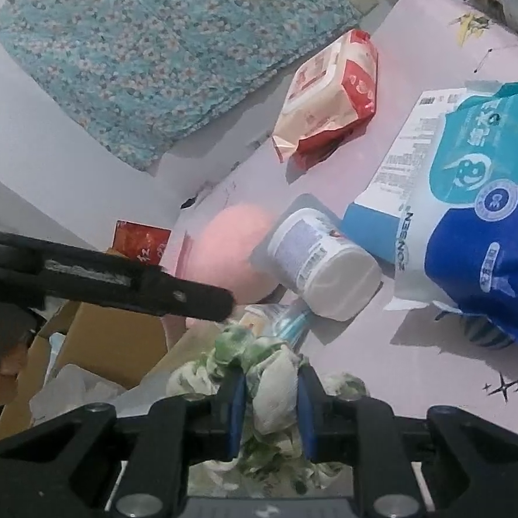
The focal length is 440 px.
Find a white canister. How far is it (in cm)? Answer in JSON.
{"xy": [334, 273], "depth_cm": 25.5}
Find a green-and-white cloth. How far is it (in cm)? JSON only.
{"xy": [266, 429], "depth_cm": 11.4}
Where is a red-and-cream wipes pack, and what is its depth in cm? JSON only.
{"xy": [331, 96], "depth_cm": 38.8}
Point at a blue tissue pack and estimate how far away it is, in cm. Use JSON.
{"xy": [496, 207], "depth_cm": 15.7}
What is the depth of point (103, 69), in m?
1.590
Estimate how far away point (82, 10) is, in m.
1.417
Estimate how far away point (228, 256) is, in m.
0.325
